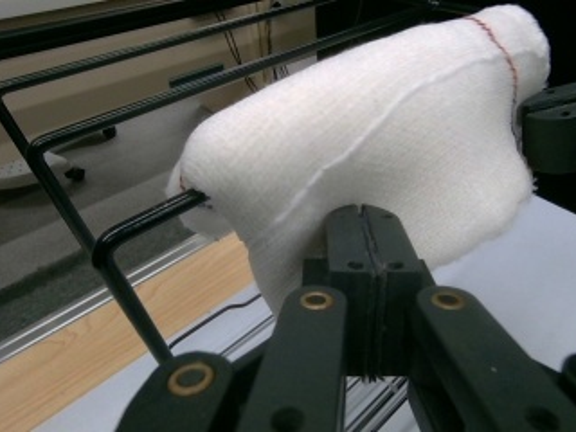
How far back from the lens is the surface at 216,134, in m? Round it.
0.10 m.
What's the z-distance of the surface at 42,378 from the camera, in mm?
359 mm.
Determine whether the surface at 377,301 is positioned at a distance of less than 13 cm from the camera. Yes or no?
Yes.
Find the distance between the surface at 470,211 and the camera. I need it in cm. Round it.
12 cm.
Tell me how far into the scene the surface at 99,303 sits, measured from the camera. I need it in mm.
1140 mm.
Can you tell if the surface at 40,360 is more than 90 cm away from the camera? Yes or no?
No.
